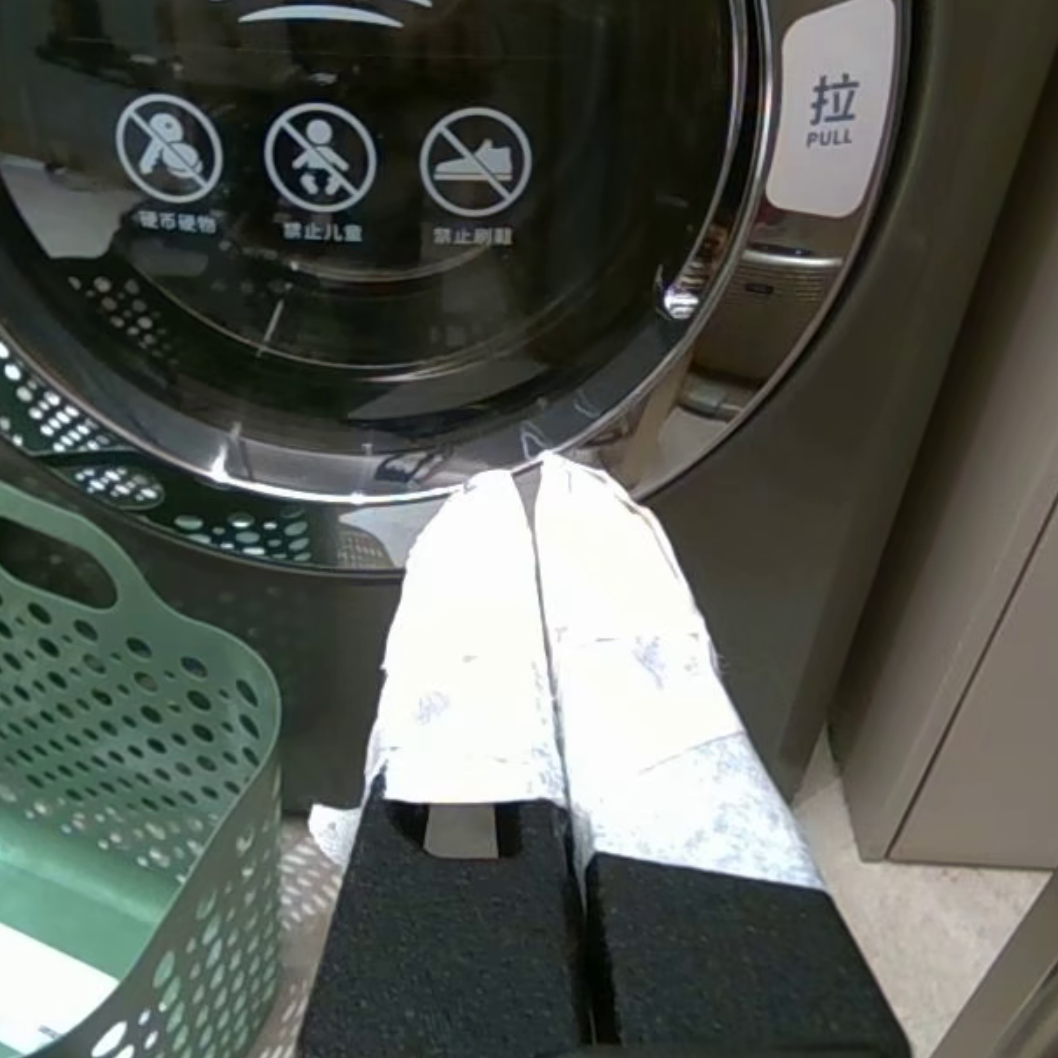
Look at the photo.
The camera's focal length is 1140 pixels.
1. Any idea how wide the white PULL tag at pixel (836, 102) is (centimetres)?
about 4.9 cm
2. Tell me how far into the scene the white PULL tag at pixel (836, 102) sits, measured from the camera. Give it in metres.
about 0.505 m
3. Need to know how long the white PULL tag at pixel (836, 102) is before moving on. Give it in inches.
about 3.8 in
